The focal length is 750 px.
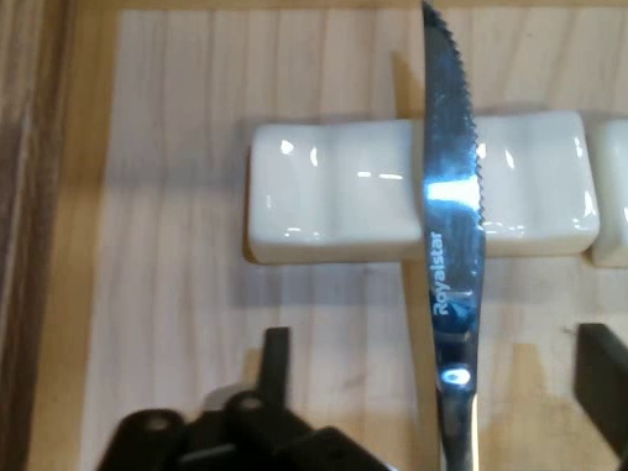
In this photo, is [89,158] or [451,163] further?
[89,158]

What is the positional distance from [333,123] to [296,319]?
6.9 centimetres

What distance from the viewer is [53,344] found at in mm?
245

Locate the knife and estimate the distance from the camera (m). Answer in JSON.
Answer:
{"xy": [450, 239], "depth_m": 0.225}

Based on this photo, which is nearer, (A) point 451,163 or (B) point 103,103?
(A) point 451,163

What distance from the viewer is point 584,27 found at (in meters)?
0.259

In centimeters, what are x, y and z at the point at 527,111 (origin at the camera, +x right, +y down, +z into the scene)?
(7.2, -4.2, 25.4)

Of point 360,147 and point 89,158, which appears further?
point 89,158

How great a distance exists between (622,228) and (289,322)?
0.344 ft

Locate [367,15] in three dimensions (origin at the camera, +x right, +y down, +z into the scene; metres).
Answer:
(0.019, -0.078, 0.264)

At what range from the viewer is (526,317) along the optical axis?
0.787 feet

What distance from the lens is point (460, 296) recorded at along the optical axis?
0.748 feet

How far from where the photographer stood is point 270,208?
229mm

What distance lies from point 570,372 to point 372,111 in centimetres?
10.6

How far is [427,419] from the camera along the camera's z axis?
0.234 meters

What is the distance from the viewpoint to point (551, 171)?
8.97 inches

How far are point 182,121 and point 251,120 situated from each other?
2.4 cm

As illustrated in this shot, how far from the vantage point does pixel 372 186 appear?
0.750 ft
